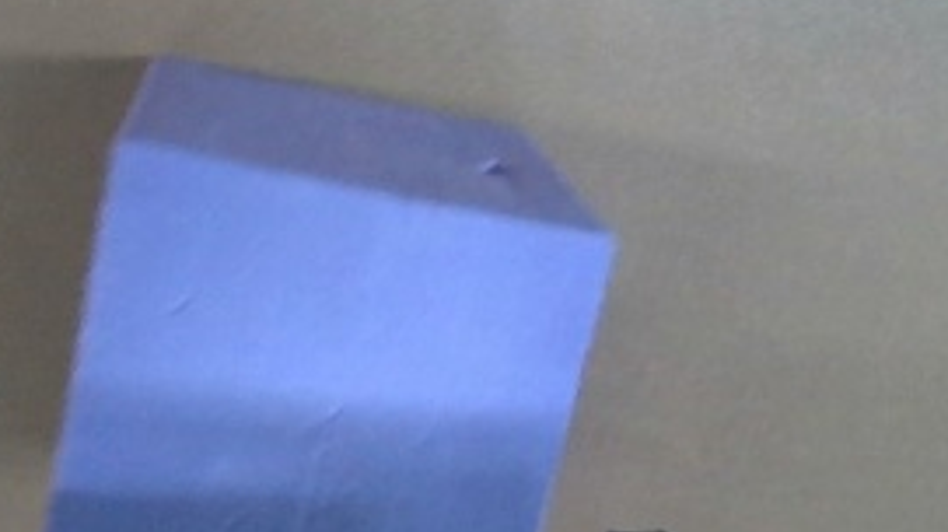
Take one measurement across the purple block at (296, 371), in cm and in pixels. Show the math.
True size ~ 6.0 cm
Opposite edges: (81, 326), (564, 427)
Apparent size = sqrt((564 - 81)**2 + (427 - 326)**2) = 493 px
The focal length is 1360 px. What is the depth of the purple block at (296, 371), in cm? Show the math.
Depth = focal length * true size / apparent size = 1360 * 6.0 / 493 = 16.6 cm
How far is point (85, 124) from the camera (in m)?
0.214
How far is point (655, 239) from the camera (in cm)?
21.9
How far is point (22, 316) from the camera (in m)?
0.219
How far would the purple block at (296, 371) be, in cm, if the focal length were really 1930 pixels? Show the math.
Depth = focal length * true size / apparent size = 1930 * 6.0 / 493 = 23.5 cm
